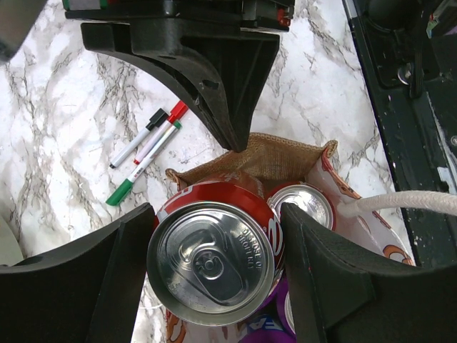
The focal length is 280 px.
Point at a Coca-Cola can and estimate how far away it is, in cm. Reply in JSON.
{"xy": [216, 248], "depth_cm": 11.4}
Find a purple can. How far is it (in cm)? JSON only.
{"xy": [262, 329], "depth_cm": 23.0}
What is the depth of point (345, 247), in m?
0.09
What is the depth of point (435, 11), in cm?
35.5
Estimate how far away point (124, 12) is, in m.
0.10
